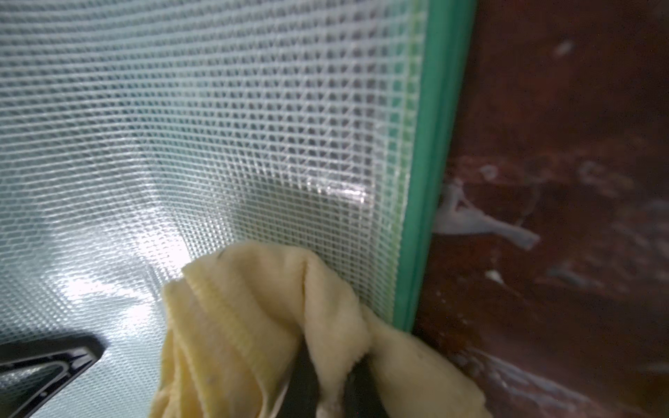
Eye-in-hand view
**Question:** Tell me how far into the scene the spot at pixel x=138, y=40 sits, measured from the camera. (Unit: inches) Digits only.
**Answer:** 2.8

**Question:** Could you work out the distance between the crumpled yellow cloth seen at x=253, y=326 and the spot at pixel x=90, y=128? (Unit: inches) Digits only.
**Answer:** 3.7

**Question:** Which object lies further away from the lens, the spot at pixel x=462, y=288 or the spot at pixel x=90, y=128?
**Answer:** spot at pixel x=90, y=128

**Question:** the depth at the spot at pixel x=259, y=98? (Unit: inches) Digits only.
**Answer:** 2.6

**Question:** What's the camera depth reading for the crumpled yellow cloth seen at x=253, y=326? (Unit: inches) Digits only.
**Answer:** 3.1

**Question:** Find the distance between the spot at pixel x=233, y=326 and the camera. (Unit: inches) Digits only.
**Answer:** 3.0

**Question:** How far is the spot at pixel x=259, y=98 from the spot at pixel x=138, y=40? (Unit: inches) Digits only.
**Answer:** 1.7

